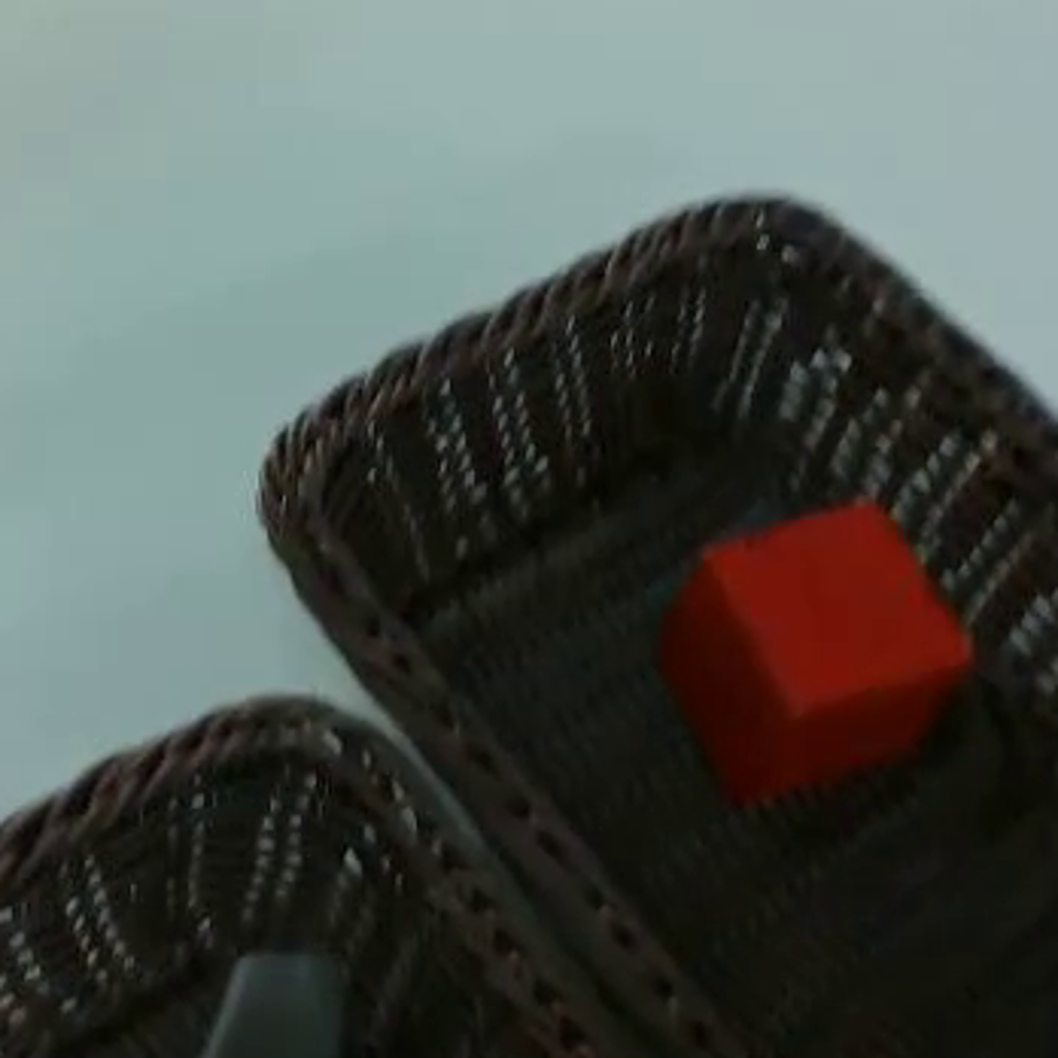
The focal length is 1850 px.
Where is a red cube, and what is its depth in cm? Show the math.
Position in the image: (816, 655)
Endpoints: (676, 694), (944, 604)
Apparent span = √((944 - 676)² + (694 - 604)²) = 283 px
Actual span ≈ 7.0 cm
Depth = focal length × actual span / apparent span = 1850 × 7.0 / 283 = 45.8 cm
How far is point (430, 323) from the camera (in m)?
0.58
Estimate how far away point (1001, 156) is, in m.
0.63
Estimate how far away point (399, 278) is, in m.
0.59
